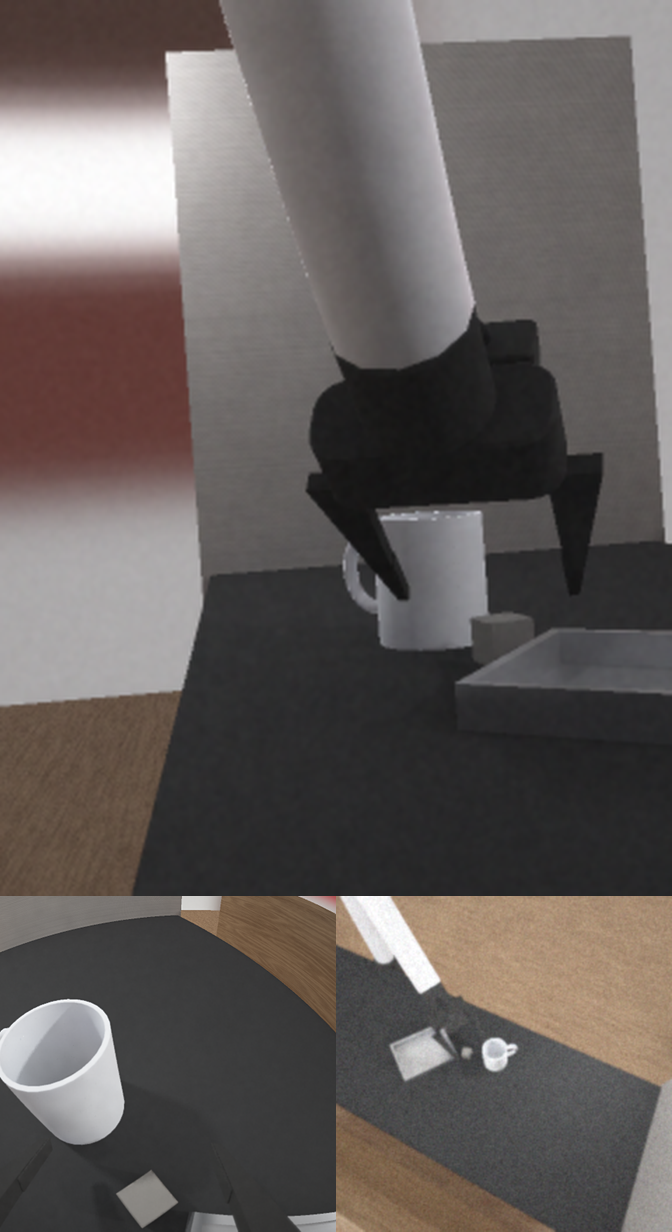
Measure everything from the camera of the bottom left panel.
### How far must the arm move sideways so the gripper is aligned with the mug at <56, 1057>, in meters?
Left: 0.068 meters.

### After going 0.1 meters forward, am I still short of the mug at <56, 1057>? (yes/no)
No.

